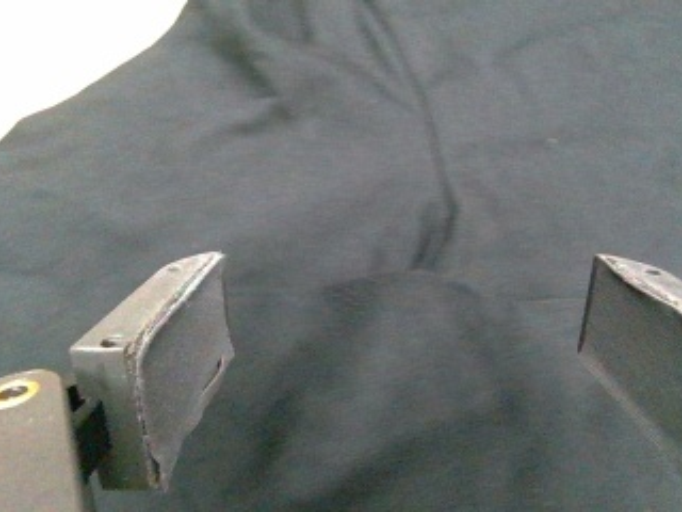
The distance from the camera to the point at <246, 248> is 6 inches.
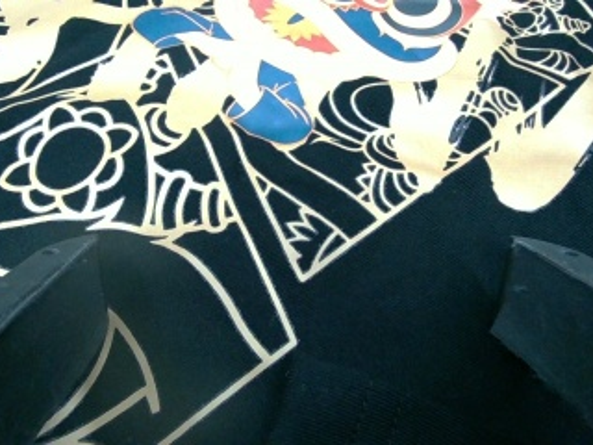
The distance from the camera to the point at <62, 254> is 3 inches.
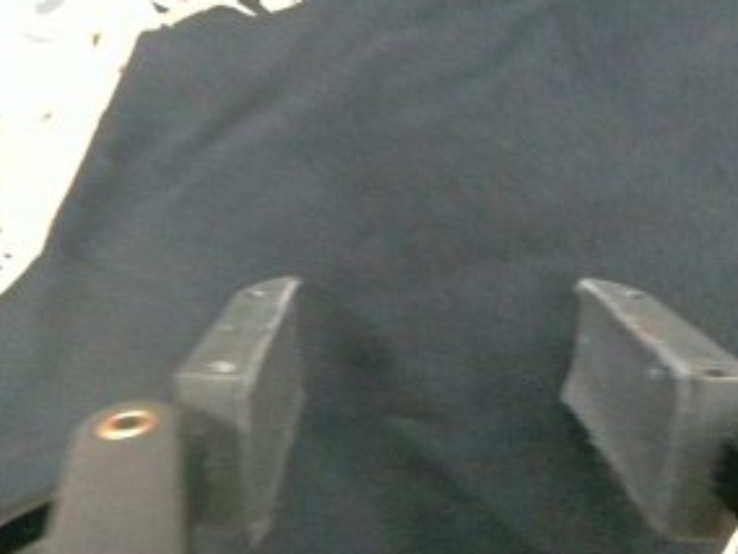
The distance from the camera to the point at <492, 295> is 4 inches.
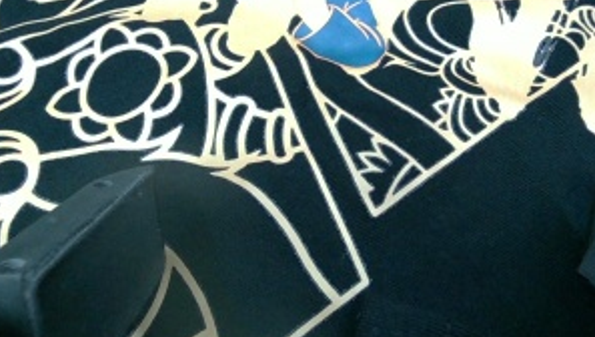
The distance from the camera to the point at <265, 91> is 4 inches.
